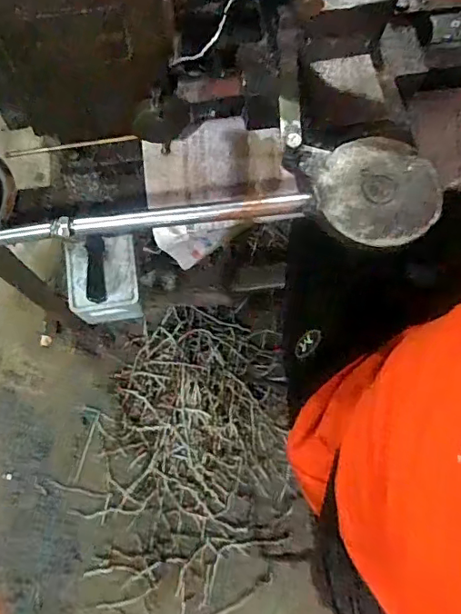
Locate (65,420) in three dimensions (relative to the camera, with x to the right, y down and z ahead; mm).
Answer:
(-406, 249, 1253)

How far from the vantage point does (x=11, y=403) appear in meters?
1.258

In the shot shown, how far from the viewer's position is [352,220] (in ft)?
1.422

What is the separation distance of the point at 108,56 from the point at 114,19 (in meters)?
0.045

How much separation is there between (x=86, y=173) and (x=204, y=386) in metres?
0.707

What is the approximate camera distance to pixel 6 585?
115.5cm

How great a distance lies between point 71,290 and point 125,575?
80.3cm

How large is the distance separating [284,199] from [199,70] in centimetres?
19.6

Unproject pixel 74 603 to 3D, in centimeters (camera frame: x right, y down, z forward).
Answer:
(-34.3, 59.2, 117.1)

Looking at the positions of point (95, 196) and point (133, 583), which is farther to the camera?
point (133, 583)

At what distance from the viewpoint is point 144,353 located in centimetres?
126.8

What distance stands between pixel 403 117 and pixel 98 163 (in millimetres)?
356

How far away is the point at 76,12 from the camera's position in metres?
0.358

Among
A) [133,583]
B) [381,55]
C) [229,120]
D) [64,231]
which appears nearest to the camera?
[64,231]

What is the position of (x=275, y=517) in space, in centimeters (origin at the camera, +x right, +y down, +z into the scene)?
(8.1, 43.0, 124.1)

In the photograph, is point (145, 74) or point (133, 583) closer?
point (145, 74)

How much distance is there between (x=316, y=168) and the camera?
443mm

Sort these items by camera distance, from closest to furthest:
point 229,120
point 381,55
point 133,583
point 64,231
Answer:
1. point 64,231
2. point 381,55
3. point 229,120
4. point 133,583

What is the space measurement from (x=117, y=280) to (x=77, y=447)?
2.373 ft

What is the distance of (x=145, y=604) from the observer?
1.193 meters

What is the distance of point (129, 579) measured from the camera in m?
1.201

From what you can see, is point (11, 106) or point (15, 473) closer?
point (11, 106)

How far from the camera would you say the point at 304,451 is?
1.855 feet
